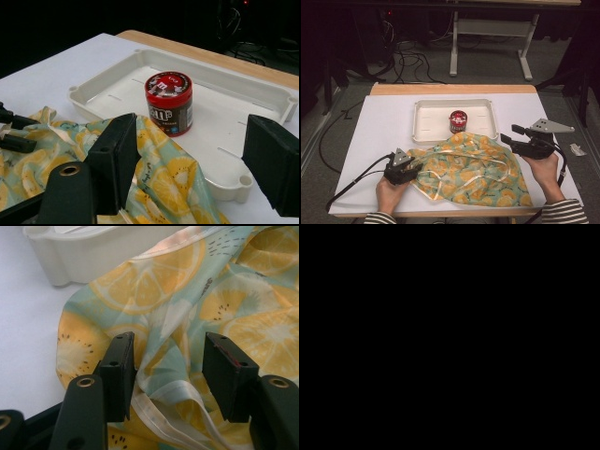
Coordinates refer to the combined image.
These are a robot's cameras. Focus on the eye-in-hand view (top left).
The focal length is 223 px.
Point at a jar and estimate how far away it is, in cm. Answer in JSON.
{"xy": [169, 102], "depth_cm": 28.4}
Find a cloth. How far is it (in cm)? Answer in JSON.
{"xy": [170, 188], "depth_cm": 21.5}
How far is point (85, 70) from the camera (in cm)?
50.3
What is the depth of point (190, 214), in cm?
20.4
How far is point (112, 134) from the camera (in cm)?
8.1
